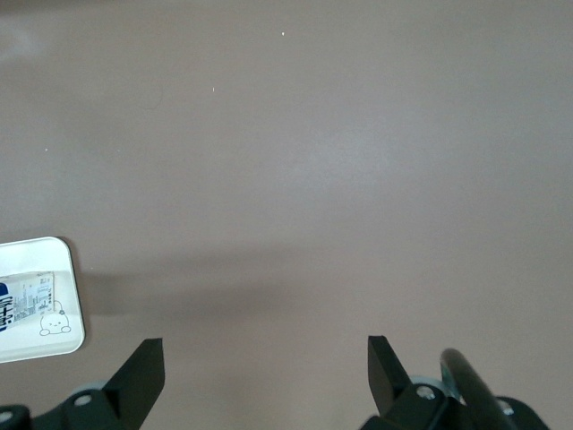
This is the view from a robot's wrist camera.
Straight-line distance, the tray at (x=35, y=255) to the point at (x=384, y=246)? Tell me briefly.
Somewhere around 0.641 m.
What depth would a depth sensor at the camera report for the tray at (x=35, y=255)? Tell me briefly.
0.634 m, roughly.
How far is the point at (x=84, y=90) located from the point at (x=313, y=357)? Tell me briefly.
About 0.642 m, straight-line.
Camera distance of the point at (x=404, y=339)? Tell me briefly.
Around 0.633 m.
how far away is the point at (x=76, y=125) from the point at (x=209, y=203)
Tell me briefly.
Looks like 0.281 m.
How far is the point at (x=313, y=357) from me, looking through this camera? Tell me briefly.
I'd say 0.639 m.
